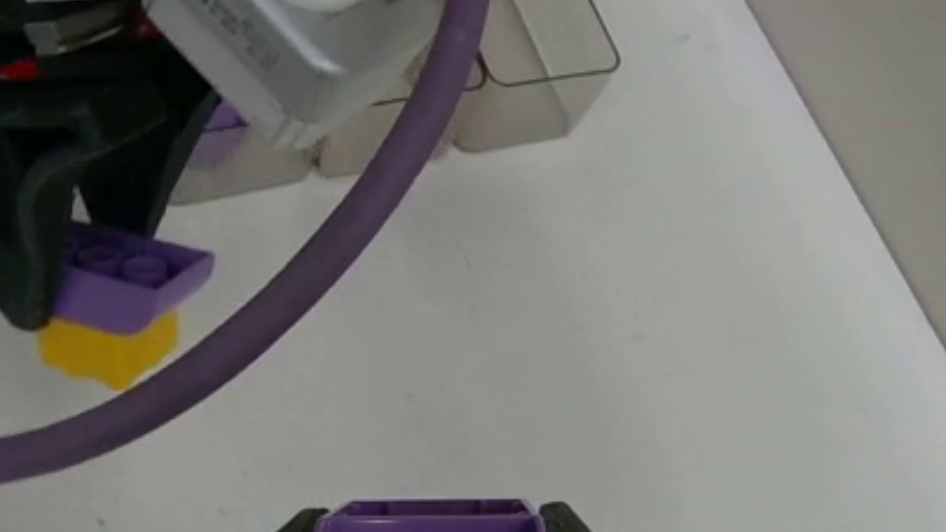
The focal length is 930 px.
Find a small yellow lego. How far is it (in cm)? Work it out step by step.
Position in the image: (83, 352)
Opposite edges: (44, 356), (175, 348)
Apparent size = sqrt((175 - 44)^2 + (356 - 348)^2) = 131 px
Actual size ≈ 4.0 cm
Depth = focal length * actual size / apparent size = 930 * 4.0 / 131 = 28.4 cm
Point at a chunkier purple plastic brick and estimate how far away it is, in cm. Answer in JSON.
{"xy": [125, 277], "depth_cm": 27.7}
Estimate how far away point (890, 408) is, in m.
0.534
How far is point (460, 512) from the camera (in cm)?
14.4
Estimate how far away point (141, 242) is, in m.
0.292
